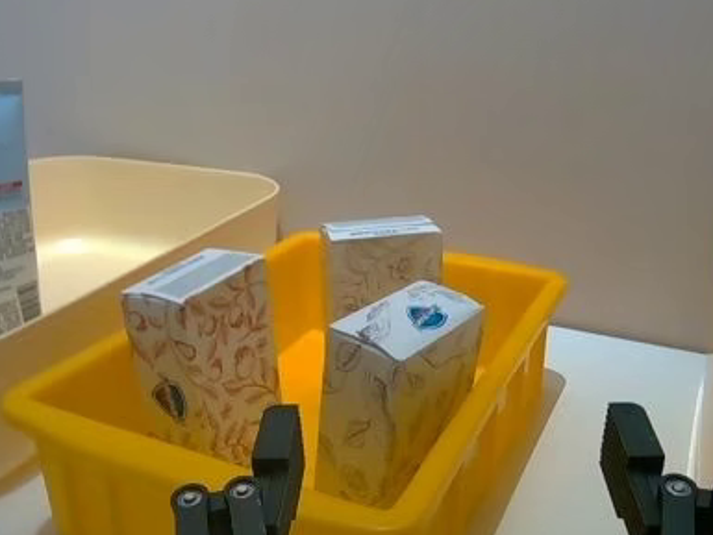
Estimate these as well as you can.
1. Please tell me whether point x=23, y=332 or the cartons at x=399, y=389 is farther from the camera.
Point x=23, y=332.
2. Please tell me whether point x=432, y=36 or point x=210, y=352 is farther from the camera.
Point x=432, y=36.
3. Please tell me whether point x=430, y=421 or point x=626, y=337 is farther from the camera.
Point x=626, y=337.
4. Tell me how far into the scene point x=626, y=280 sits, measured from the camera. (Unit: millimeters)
484 mm.
